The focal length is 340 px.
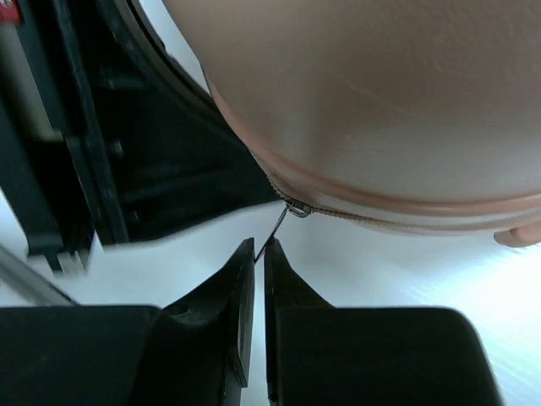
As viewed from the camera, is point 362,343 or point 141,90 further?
point 141,90

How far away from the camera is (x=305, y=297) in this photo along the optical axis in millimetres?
85

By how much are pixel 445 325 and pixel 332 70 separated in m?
0.063

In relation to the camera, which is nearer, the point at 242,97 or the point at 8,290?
the point at 242,97

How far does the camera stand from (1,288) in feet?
0.983

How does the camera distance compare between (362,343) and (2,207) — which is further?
(2,207)

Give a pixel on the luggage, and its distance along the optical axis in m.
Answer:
[381,101], 0.080 m

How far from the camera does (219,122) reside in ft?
0.396

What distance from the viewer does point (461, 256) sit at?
203 mm

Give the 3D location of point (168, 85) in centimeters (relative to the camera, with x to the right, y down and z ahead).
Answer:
(-3.2, -3.7, 10.2)

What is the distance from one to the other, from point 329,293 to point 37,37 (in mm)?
196

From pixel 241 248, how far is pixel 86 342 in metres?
0.103

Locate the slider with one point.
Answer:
(297, 209)

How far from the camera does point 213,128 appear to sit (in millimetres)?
119

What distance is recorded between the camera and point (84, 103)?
0.298 feet

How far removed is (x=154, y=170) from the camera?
11.9 centimetres

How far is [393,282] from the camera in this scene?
21.1 centimetres

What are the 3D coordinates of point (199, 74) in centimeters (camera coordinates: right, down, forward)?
(-6.1, -11.2, 28.3)

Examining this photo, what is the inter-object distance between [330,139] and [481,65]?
0.040 m
